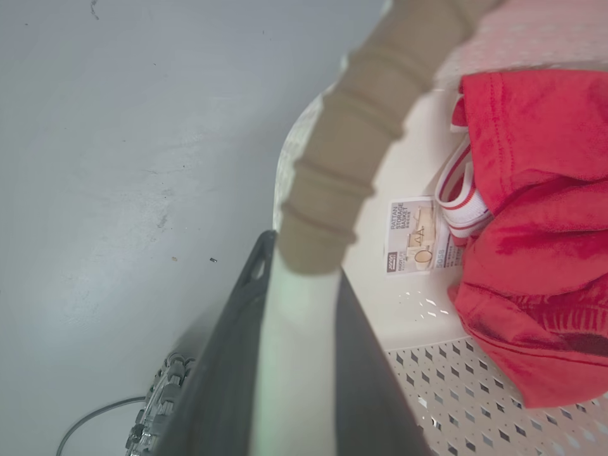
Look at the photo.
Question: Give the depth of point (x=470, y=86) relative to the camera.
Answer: Point (x=470, y=86) sits about 19.6 centimeters away.

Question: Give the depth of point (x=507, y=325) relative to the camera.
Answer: Point (x=507, y=325) sits about 23.9 centimeters away.

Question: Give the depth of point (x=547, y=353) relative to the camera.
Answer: Point (x=547, y=353) sits about 22.1 centimeters away.

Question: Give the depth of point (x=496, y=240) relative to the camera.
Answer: Point (x=496, y=240) sits about 23.1 centimeters away.

